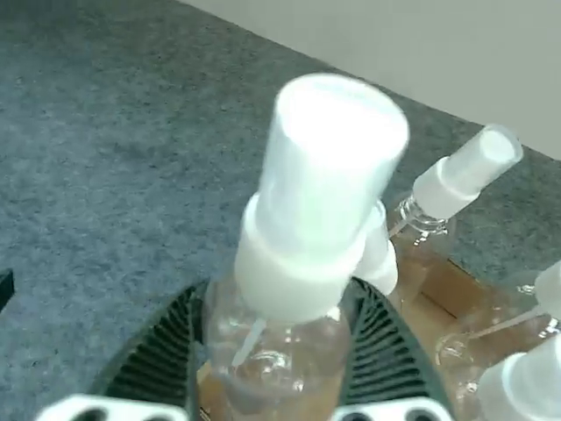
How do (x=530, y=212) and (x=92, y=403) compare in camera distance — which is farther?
(x=530, y=212)

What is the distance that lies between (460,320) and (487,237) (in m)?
0.077

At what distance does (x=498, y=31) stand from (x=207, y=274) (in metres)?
0.290

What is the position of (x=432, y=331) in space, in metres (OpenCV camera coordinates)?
(0.090, 0.077, 0.252)

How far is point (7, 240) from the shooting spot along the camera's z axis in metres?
0.274

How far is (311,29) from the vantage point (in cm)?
39.7

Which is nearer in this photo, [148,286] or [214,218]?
[148,286]

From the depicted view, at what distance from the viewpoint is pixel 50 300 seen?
25.2 cm

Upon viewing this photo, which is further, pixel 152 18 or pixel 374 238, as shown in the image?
pixel 152 18

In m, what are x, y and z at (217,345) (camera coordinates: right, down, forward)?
(-0.019, 0.036, 0.105)

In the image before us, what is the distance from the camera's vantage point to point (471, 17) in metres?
0.315

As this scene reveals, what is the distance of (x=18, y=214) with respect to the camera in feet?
0.940

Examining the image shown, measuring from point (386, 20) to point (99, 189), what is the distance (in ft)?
0.921

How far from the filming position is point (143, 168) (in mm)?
317

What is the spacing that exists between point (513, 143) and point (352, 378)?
0.112m

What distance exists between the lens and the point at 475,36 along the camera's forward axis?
32.2 centimetres

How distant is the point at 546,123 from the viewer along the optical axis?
0.335 m
